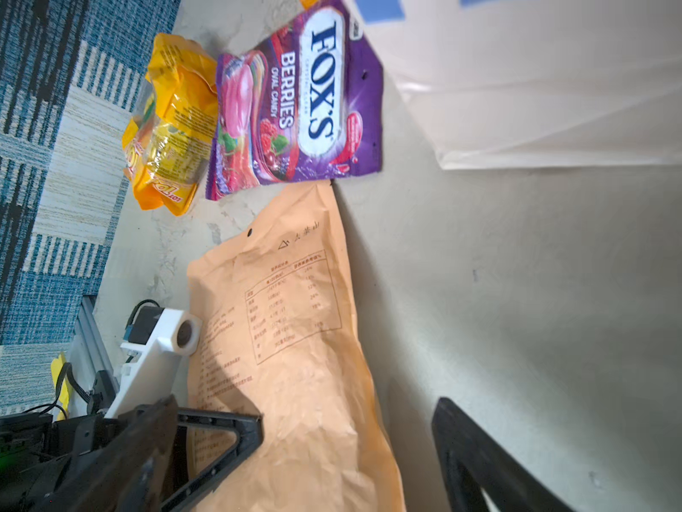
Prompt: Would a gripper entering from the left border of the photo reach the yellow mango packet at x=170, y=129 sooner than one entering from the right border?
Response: yes

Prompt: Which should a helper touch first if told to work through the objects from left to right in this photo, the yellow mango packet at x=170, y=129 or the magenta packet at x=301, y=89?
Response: the yellow mango packet

